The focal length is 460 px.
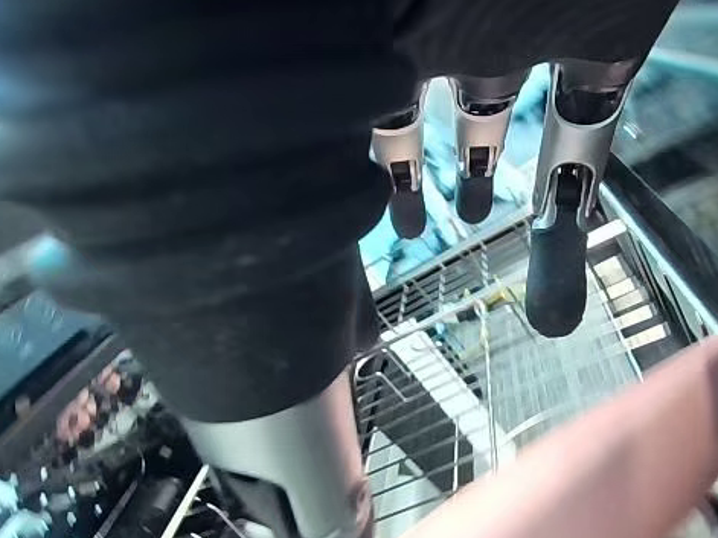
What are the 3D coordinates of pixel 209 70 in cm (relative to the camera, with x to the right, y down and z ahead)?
(-1.4, -1.9, 4.7)

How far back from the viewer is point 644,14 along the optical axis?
68 millimetres

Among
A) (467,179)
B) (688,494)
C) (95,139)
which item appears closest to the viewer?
(95,139)

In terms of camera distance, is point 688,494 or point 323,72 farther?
point 688,494

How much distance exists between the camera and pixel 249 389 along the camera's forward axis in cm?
6.6

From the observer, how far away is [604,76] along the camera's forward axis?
96 millimetres

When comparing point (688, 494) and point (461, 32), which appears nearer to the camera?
point (461, 32)

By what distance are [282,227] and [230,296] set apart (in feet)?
0.036

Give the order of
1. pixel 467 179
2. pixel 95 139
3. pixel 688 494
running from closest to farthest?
pixel 95 139 → pixel 688 494 → pixel 467 179

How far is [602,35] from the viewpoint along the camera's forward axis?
0.071 meters

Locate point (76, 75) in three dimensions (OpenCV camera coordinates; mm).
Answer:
(-26, -18, 46)

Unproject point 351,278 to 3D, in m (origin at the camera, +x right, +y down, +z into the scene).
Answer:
(-0.001, 0.001, 0.068)

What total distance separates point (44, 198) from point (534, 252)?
120 millimetres

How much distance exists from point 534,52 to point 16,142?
0.225 ft

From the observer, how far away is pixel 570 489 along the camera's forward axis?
0.370 ft

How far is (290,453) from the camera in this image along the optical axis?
0.074 m

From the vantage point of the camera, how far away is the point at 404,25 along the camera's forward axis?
0.062m

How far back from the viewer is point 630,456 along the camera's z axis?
0.118 m

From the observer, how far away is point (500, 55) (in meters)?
0.071

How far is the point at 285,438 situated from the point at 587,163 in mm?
105

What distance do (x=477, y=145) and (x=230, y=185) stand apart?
13.1cm

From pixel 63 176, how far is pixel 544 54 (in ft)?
0.223

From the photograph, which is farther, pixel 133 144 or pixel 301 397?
pixel 301 397
